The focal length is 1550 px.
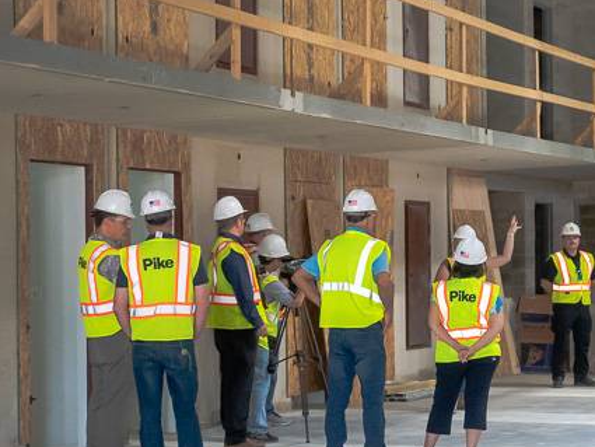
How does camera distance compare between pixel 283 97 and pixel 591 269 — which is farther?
pixel 591 269

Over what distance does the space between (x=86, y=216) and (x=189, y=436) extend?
10.6 ft

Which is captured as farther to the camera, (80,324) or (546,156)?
(546,156)

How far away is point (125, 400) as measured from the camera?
10.8 m

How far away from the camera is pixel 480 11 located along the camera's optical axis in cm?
2125

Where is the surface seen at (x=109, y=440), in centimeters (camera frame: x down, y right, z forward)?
(150, -130, 1071)

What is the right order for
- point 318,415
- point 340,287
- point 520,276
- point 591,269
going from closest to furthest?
point 340,287 < point 318,415 < point 591,269 < point 520,276

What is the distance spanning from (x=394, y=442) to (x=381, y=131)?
339 cm

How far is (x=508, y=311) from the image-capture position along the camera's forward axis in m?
22.0

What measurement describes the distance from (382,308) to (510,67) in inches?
537

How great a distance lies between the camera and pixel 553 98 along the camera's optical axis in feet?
62.7

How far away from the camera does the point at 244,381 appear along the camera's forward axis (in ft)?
40.8

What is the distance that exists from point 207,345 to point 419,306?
542cm

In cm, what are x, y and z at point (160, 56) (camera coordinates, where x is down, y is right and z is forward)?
(-145, -120, 1364)

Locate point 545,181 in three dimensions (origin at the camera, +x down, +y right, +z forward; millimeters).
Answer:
(-657, 3867, 24048)

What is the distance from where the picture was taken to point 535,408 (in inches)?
629

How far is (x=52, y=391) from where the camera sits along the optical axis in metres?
13.2

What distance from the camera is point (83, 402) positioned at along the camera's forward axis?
13151 mm

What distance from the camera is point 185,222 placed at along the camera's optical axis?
47.1 ft

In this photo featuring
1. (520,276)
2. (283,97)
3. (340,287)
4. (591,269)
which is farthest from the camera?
(520,276)

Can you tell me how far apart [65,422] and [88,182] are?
2.04m

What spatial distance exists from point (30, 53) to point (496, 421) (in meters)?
6.88

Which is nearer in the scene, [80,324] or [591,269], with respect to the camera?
[80,324]
